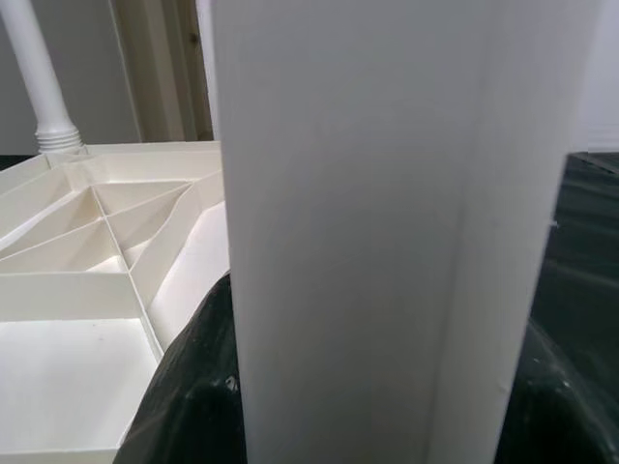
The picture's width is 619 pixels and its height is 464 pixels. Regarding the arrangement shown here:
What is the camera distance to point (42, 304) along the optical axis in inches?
9.40

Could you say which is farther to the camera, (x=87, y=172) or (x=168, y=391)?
(x=87, y=172)

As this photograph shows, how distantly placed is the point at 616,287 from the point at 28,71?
1.973 ft

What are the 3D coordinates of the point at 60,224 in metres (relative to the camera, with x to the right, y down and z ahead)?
(-0.212, -0.001, 0.333)

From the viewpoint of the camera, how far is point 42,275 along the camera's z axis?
0.820 ft

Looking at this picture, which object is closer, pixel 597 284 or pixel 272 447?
pixel 272 447

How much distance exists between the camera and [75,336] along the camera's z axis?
0.22 metres

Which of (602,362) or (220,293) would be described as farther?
(602,362)

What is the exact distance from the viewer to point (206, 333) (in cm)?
6.3

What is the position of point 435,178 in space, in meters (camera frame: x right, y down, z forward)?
(0.017, -0.006, 0.052)

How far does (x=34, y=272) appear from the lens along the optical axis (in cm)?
26.2

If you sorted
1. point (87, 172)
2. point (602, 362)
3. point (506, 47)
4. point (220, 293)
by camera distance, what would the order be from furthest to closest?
point (87, 172), point (602, 362), point (220, 293), point (506, 47)

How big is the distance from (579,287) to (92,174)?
47.7 cm

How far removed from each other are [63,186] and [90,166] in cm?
4.6

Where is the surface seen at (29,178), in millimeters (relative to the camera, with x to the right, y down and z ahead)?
(-297, -50, 414)

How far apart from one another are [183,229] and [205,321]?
275 mm

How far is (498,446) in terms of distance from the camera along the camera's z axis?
6.2 cm

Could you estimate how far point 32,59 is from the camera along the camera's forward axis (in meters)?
0.45

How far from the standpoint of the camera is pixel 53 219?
13.32 inches

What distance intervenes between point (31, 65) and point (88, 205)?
212 mm

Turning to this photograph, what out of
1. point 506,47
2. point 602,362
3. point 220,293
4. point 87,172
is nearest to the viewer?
point 506,47

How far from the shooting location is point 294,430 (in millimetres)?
61

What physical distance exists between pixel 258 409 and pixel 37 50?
1.793ft
